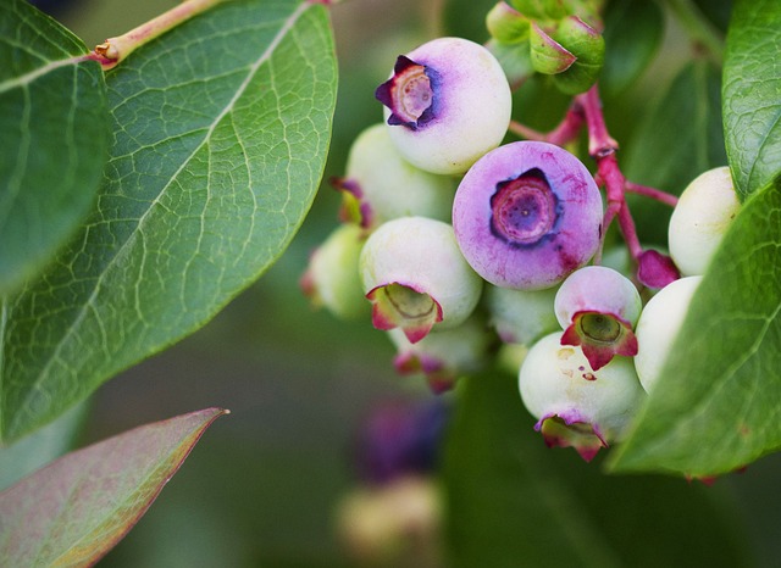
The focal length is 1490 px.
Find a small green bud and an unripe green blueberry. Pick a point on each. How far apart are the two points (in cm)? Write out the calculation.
Small green bud: at (582, 54), depth ≈ 14.6 cm
Unripe green blueberry: at (447, 105), depth ≈ 14.0 cm
Difference in the image plane ≈ 1.5 cm
Depth difference = 14.6 - 14.0 = 0.6 cm
Total distance = sqrt(difference in the image plane^2 + depth difference^2) = sqrt(1.5^2 + 0.6^2) = 1.6 cm
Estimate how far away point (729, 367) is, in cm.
12.3
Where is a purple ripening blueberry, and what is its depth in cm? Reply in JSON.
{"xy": [527, 216], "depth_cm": 13.4}
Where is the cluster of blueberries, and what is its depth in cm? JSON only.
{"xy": [503, 250], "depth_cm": 13.5}
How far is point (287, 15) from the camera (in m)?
0.160
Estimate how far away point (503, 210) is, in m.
0.134
